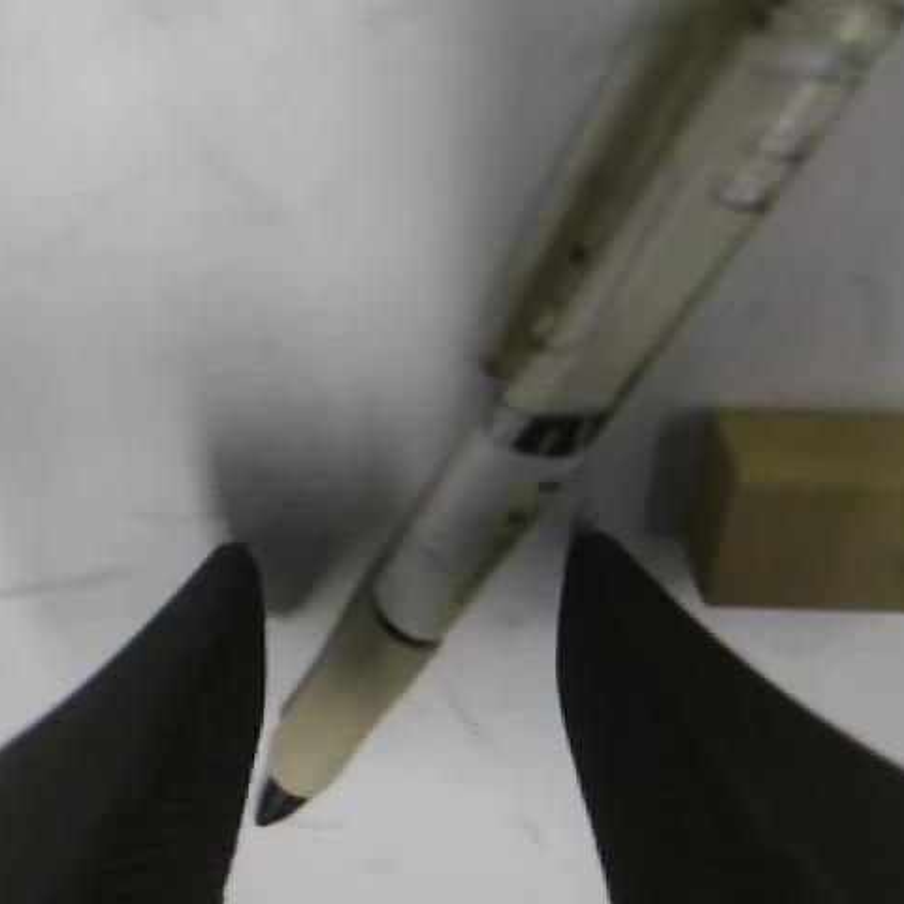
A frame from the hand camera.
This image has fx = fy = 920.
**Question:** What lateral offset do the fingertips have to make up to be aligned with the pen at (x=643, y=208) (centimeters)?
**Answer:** 2 centimetres to the right

